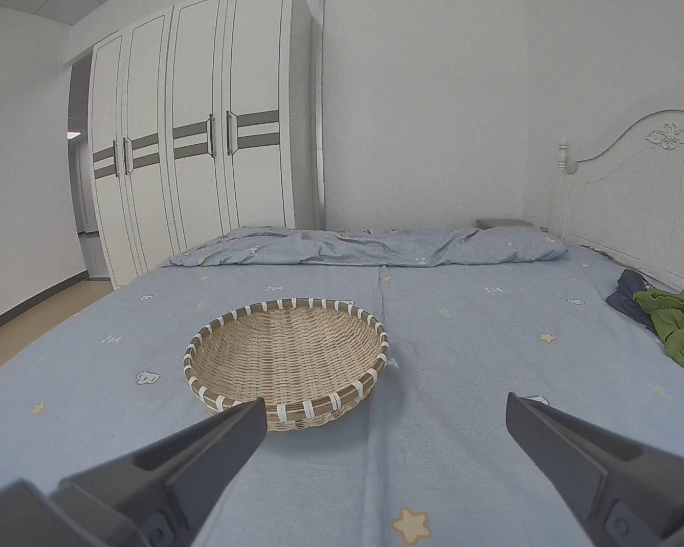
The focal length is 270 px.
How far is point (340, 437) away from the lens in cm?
28.5

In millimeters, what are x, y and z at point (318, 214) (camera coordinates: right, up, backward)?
(-175, 426, -1916)

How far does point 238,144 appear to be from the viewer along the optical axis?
4.365 feet

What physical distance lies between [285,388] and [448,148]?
1861 mm

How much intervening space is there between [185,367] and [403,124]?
188.0 centimetres

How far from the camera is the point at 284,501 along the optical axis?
212 mm

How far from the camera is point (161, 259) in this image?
5.307 feet

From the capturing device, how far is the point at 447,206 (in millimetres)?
1799

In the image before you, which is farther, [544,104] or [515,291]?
[544,104]

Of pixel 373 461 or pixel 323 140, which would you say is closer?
pixel 373 461

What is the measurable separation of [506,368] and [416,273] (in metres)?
0.47

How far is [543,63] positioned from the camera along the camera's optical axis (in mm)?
1144

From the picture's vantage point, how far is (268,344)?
18.28 inches

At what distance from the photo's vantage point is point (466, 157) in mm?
1669

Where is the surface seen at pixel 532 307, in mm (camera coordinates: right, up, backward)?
(447, -84, -525)

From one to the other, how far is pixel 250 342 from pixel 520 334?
1.662 feet

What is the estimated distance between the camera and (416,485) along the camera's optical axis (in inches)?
8.55

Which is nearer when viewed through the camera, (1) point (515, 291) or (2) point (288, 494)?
(2) point (288, 494)

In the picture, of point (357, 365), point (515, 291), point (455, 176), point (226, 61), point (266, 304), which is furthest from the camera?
point (455, 176)

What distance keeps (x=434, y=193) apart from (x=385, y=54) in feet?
3.50

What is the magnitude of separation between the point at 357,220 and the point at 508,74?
1.60 metres

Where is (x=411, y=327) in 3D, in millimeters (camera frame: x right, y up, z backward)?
(135, -108, -506)

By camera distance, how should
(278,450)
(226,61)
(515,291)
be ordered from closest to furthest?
(278,450) → (515,291) → (226,61)
